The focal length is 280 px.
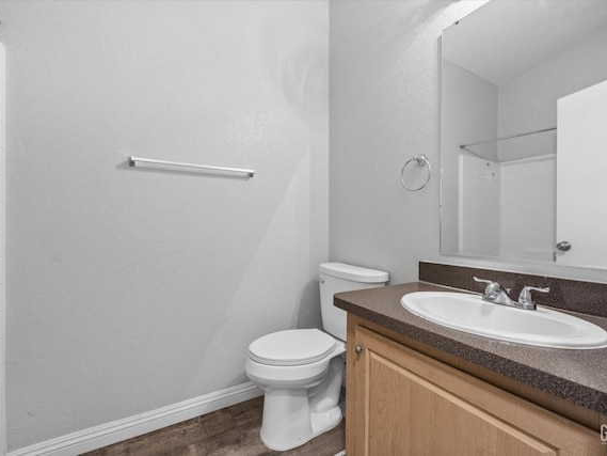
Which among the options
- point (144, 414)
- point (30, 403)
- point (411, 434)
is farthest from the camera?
point (144, 414)

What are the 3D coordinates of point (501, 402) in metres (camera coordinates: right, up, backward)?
(0.42, -0.37, -0.61)

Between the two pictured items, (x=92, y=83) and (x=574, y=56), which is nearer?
(x=574, y=56)

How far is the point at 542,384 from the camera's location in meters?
0.52

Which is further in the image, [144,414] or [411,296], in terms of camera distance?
[144,414]

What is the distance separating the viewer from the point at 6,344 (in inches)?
44.9

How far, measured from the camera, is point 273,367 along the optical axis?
1242 millimetres

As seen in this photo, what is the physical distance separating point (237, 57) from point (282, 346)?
1.59 m

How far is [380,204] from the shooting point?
1569mm

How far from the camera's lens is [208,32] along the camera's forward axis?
1537mm

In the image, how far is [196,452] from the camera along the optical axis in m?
1.28

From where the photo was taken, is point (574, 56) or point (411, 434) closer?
point (411, 434)

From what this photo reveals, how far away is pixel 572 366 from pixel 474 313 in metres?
0.46

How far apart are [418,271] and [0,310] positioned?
1763 millimetres

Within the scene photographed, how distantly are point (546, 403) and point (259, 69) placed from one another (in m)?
1.86

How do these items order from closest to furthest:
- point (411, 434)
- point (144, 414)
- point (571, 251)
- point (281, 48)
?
1. point (411, 434)
2. point (571, 251)
3. point (144, 414)
4. point (281, 48)

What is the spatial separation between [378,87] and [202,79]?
37.6 inches

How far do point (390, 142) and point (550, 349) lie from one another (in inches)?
44.8

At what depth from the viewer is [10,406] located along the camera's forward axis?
1148 millimetres

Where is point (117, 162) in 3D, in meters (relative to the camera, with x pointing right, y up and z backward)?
(-0.87, 0.31, -1.33)

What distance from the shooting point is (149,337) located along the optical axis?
1412 millimetres

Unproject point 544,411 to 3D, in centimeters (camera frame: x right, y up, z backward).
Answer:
(46, -35, -55)

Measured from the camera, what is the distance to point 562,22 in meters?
0.97
